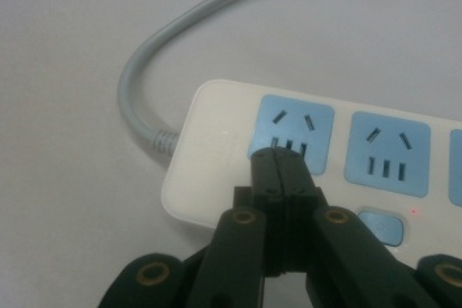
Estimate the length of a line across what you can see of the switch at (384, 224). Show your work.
Real span ≈ 1.6 cm
Endpoints: (370, 210), (401, 241)
Apparent span = √((401 - 370)² + (241 - 210)²) = 44 px
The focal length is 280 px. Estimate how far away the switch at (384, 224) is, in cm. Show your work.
Depth = focal length × real span / apparent span = 280 × 1.6 / 44 = 10.2 cm
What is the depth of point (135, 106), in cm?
17.2
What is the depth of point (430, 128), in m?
0.124
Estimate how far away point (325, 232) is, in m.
0.065
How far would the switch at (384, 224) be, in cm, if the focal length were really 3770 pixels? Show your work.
Depth = focal length × real span / apparent span = 3770 × 1.6 / 44 = 137.1 cm
